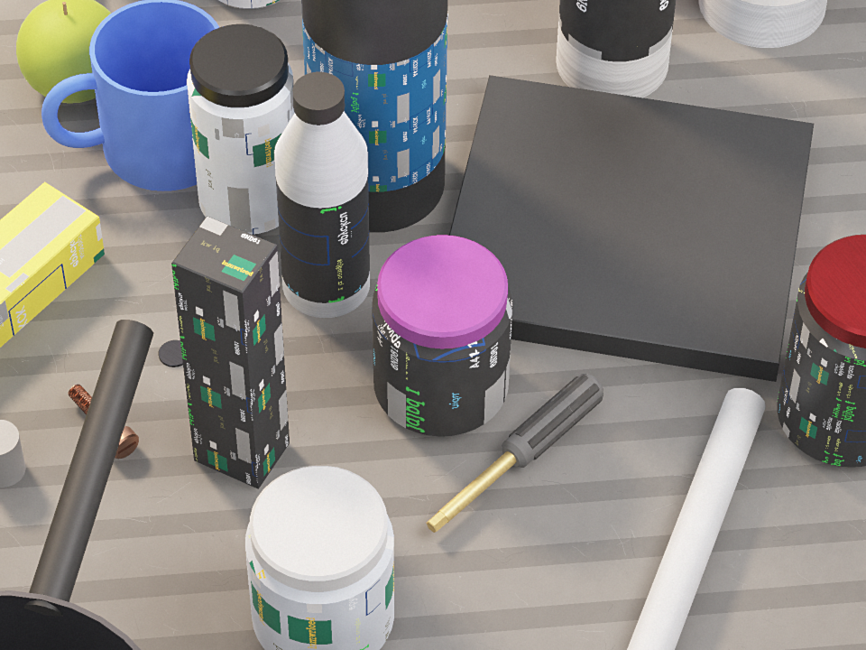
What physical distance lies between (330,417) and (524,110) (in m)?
0.26

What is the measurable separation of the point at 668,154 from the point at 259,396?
354 millimetres

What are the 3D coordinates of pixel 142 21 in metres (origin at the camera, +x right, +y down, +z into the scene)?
(-0.187, -0.196, 1.670)

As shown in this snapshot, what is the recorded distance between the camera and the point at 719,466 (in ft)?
4.99

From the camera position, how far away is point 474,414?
1548mm

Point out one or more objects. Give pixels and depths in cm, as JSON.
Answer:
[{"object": "bottle", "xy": [323, 201], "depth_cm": 153.1}, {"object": "coin", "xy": [170, 354], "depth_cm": 159.8}]

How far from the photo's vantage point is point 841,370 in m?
1.48

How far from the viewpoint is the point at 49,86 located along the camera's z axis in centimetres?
169.2

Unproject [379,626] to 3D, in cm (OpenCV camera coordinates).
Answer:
(-3.0, 16.8, 144.7)

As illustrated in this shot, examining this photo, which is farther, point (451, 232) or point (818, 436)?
point (451, 232)

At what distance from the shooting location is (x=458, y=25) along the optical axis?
1775 millimetres

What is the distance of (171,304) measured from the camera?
162.4cm

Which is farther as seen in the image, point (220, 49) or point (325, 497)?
point (220, 49)

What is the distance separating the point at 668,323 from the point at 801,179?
0.15 meters

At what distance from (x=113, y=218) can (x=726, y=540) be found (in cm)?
45.0

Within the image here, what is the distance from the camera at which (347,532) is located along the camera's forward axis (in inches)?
55.17

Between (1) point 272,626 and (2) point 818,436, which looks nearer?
(1) point 272,626

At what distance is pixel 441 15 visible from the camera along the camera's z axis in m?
1.54
